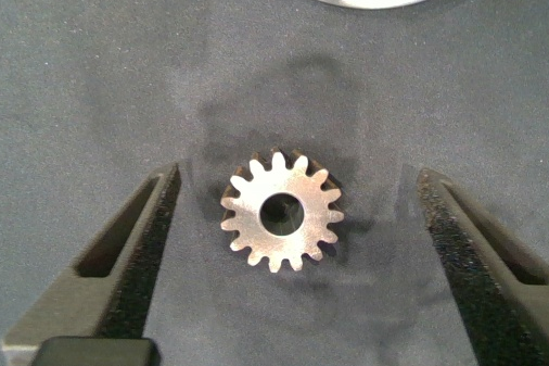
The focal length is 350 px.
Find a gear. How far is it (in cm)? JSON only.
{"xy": [280, 206], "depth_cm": 13.5}
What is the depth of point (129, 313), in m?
0.078
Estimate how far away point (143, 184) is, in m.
0.112
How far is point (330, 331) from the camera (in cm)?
15.7
